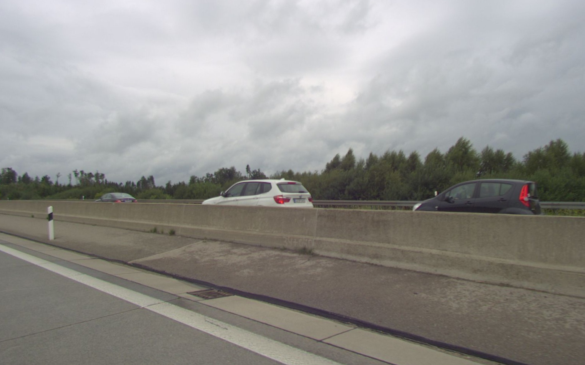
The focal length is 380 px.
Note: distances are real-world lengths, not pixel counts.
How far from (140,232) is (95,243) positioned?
1389 millimetres

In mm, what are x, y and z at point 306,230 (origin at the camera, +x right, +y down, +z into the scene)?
(283, 962, 7844)

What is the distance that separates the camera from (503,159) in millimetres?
53426

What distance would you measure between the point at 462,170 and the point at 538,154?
28.0 feet

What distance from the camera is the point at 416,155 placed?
5856cm

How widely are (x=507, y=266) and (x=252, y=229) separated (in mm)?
5401

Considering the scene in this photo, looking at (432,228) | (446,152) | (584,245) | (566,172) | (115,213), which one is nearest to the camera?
(584,245)

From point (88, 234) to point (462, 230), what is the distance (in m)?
12.5

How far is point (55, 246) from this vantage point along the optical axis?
1183cm

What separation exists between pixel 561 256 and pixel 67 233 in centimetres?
1516

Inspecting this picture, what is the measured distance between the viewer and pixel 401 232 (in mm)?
6308

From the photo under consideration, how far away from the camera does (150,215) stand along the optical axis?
12.3 metres

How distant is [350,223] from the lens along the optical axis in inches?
280

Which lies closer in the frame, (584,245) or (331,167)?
(584,245)

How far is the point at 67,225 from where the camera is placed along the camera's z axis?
16366 millimetres

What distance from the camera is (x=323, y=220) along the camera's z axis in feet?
24.8

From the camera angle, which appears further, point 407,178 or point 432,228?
point 407,178

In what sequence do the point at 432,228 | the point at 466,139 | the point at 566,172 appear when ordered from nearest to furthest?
the point at 432,228, the point at 566,172, the point at 466,139

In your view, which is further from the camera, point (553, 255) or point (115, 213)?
point (115, 213)

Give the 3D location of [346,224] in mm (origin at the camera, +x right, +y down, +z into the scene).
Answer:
(1007, 770, 7172)

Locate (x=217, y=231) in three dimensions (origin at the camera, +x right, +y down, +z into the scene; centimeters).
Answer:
(-190, 122, 976)

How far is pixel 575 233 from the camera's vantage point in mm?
4724

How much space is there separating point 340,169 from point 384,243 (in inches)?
2310
